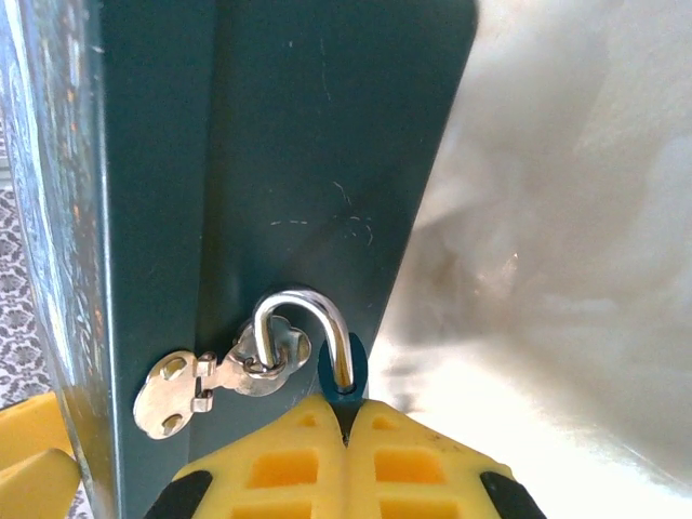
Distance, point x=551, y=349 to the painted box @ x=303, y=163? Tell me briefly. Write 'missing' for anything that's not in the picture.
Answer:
Looks like 65 mm.
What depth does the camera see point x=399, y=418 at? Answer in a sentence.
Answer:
Point x=399, y=418 sits about 81 mm away.
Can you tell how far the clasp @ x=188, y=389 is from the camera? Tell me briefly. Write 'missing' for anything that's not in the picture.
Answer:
Roughly 80 mm.
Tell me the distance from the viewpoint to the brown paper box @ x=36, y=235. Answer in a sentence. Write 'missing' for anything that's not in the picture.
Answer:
missing
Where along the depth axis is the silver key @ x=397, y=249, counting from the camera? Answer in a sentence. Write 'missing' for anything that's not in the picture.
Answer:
missing
